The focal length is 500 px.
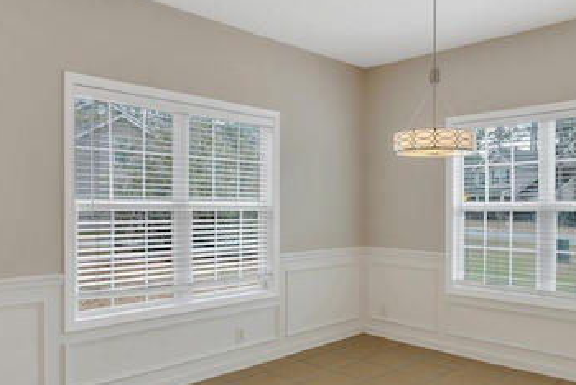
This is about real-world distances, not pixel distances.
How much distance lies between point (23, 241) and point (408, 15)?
317cm

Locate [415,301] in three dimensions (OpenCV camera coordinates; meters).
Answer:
(1.30, 1.11, 4.92)

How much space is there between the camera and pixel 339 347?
16.0 ft

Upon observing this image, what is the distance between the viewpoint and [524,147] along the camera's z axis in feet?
13.7

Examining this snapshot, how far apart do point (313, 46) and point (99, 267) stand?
2.74 meters

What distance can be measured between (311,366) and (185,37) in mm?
2928

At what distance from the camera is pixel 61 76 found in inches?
137

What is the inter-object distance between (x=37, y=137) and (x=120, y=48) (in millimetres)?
859

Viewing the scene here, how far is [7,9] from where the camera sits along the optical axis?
330 centimetres

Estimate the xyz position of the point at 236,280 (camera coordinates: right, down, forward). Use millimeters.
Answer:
(-428, 769, 4383)

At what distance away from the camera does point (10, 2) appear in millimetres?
3308

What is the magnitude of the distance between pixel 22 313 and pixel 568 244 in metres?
4.01

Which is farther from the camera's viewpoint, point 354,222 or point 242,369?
point 354,222

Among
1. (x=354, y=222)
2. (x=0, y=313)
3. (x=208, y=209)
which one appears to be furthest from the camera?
(x=354, y=222)

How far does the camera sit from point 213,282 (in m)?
4.22

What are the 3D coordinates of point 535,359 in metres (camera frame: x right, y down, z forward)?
(2.10, 1.42, 3.97)

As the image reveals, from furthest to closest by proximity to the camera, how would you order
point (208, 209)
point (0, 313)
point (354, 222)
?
point (354, 222), point (208, 209), point (0, 313)

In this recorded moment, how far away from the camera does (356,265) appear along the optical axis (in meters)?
5.37

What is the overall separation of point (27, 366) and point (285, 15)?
10.1 feet

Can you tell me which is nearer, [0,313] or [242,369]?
[0,313]

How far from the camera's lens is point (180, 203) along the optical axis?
4.02 m

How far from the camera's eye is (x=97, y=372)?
3.57m
